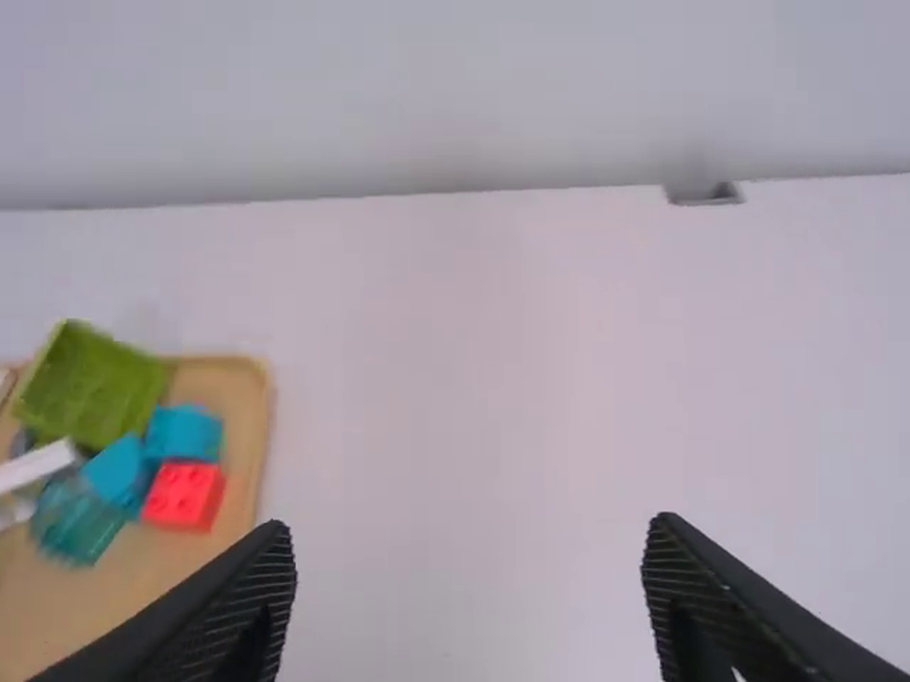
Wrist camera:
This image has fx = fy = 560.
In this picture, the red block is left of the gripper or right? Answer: Left.
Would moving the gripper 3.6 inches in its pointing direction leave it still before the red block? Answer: Yep.
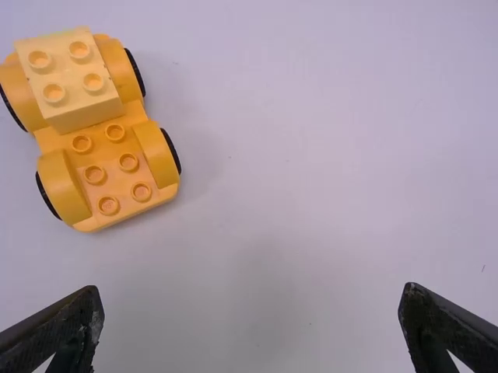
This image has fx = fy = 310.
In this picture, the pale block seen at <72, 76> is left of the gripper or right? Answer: Left.
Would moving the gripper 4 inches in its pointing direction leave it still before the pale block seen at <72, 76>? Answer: Nope.
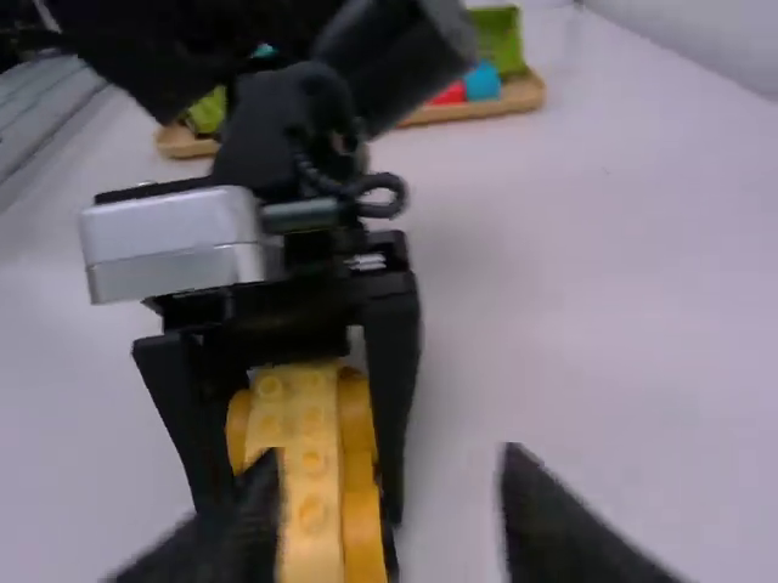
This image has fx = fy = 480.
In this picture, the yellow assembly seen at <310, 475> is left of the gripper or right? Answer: Left.
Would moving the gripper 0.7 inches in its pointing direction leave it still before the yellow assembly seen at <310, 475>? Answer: Yep.
